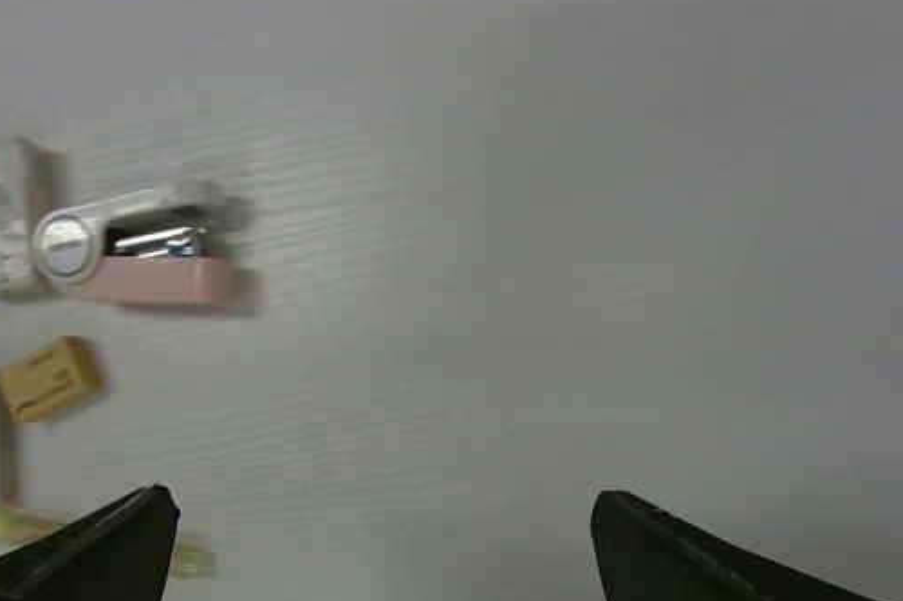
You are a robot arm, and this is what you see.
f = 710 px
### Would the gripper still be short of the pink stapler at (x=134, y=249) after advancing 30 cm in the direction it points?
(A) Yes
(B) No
(B)

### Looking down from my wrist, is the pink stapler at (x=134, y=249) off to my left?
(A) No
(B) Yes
(B)

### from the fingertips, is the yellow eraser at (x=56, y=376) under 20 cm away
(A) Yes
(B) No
(A)

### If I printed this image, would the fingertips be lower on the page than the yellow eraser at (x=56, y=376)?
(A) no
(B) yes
(B)

